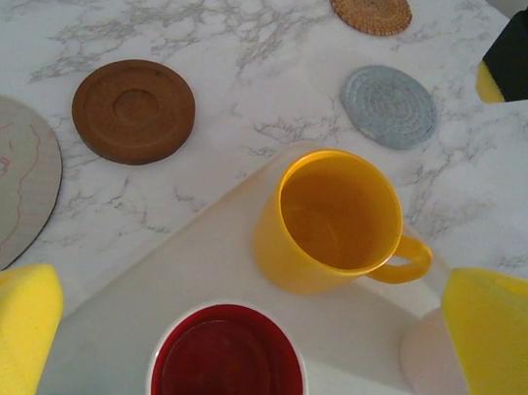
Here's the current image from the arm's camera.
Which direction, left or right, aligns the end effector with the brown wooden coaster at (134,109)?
Pretty sure it's left.
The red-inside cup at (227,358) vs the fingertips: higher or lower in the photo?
The red-inside cup at (227,358) is lower in the photo.
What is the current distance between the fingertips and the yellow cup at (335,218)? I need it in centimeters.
Estimated at 23 cm.
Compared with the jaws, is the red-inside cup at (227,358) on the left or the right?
Left, as far as I can tell.
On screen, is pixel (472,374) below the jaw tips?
Yes.
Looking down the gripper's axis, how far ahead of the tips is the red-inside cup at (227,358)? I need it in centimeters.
10 cm in the pointing direction.
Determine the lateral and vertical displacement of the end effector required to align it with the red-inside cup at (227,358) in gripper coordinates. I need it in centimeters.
Shift 2 cm left and 17 cm down.
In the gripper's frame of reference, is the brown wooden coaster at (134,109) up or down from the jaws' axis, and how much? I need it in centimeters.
You'd move 5 cm down.
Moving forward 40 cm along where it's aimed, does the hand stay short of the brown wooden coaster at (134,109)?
No
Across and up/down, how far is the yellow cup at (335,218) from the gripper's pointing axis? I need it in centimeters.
It's 7 cm right and 12 cm down.
